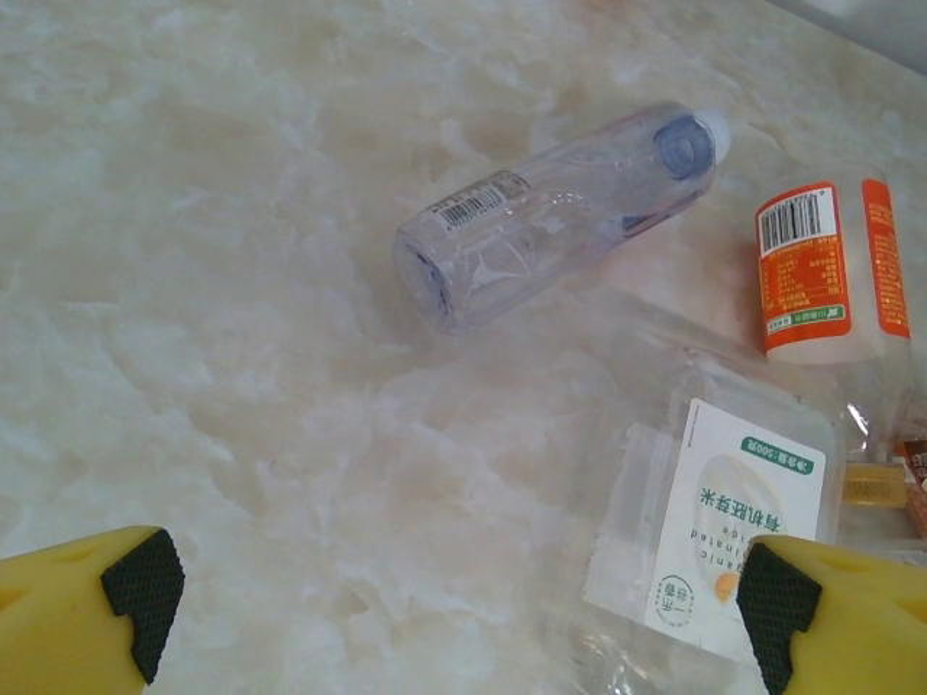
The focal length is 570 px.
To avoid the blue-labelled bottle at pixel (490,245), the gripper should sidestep left.
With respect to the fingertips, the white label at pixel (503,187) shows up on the right side of the frame.
